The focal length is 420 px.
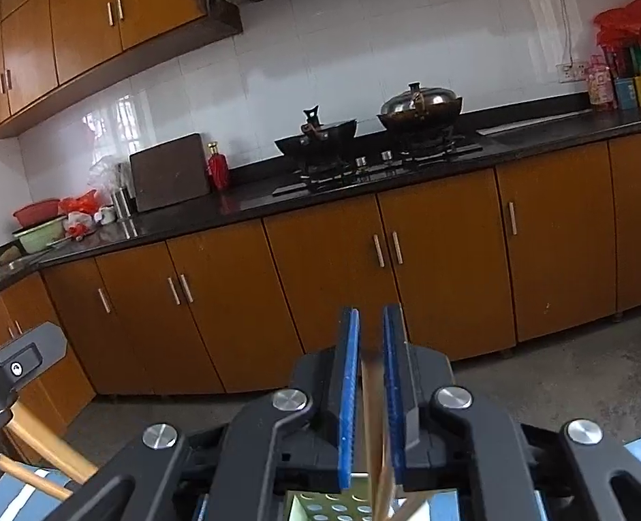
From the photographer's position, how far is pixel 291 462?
0.235 ft

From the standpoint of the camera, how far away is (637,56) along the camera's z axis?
1249 mm

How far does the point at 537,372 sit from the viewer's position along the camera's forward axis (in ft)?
4.18

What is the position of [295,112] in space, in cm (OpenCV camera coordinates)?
(-11.6, -64.0, 175.3)

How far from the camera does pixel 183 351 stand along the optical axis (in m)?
1.59

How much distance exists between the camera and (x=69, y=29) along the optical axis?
55.51 inches

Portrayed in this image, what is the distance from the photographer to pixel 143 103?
1856mm

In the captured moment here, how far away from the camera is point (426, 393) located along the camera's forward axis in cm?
8.5

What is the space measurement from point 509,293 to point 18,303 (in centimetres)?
192.3

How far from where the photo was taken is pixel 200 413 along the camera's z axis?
5.296 feet

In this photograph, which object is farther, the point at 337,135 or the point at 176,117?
the point at 176,117

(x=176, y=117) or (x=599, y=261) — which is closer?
(x=599, y=261)

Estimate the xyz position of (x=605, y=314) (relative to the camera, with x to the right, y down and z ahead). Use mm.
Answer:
(1039, 233, 1291)

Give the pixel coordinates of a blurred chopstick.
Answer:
[377, 435]

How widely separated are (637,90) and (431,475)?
6.221 feet

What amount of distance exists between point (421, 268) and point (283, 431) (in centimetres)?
128.9

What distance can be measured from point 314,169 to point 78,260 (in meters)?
1.04
